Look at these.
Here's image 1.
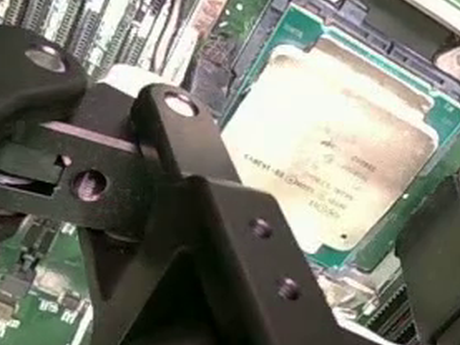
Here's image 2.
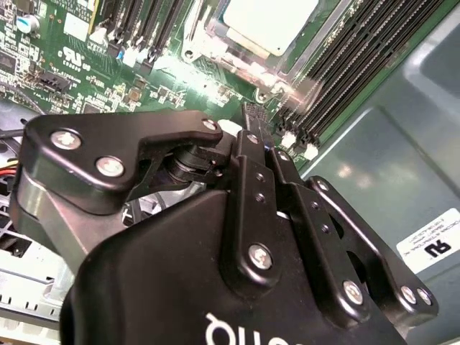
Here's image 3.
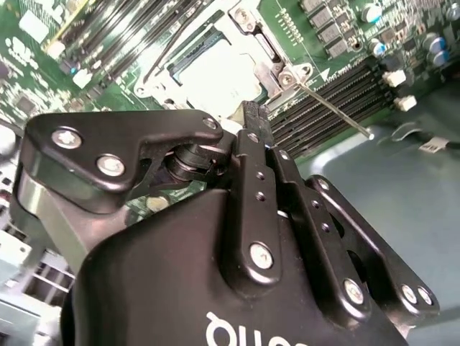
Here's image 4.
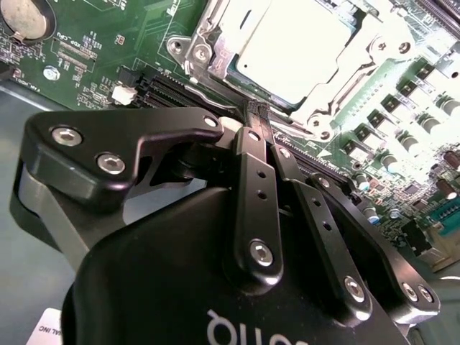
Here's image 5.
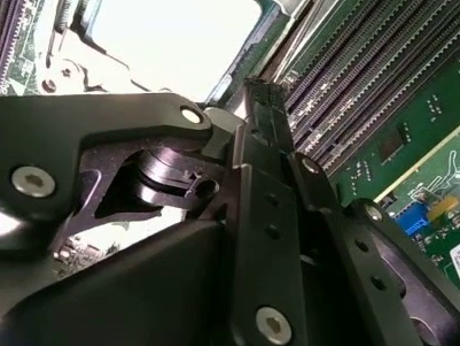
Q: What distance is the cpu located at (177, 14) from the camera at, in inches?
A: 5.4in
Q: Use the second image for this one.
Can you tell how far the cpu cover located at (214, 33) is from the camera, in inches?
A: 6.6in
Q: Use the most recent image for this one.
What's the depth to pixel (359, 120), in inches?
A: 6.1in
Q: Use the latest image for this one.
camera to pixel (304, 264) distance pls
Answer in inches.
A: 4.0in
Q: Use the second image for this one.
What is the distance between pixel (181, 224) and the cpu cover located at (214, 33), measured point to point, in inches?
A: 5.3in
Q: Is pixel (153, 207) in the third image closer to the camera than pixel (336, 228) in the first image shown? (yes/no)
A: no
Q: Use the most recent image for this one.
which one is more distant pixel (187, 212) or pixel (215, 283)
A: pixel (187, 212)
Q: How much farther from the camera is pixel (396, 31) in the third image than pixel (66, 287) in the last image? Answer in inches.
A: 3.9in
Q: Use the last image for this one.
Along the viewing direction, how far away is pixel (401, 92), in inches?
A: 5.8in
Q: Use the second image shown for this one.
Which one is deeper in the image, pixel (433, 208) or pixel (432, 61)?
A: pixel (432, 61)
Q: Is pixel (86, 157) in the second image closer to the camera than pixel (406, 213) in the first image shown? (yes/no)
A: yes
